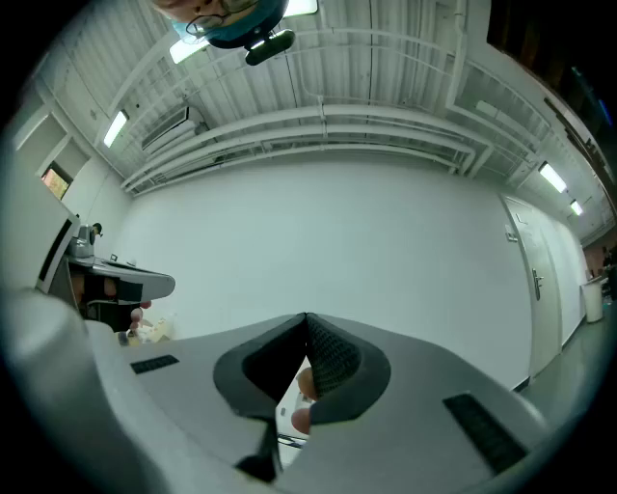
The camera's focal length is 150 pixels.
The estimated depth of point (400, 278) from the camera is 30.5 inches.
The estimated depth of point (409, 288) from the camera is 29.1 inches.
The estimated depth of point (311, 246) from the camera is 37.7 inches.
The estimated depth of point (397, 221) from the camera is 37.3 inches.
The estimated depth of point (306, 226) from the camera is 40.8 inches.
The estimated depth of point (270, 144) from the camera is 51.3 inches.
